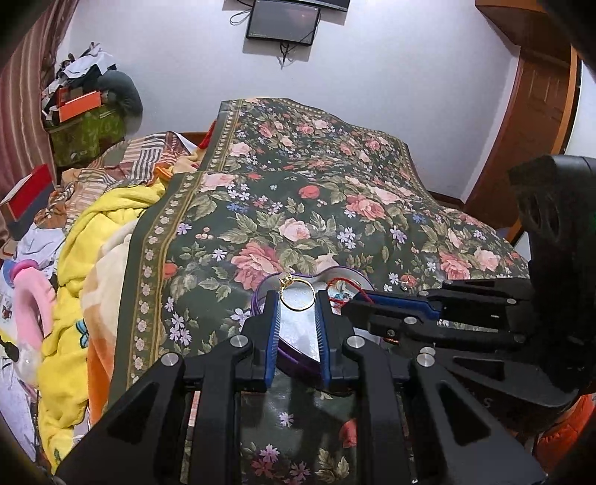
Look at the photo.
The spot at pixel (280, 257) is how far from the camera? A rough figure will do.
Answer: About 22 centimetres.
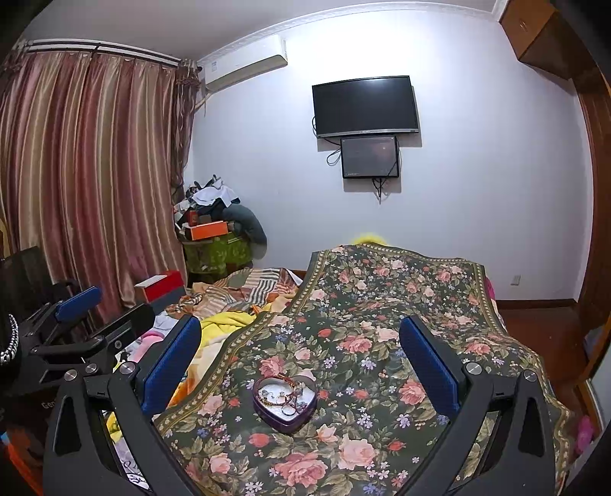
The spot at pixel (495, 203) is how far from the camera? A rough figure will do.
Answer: About 120 centimetres.
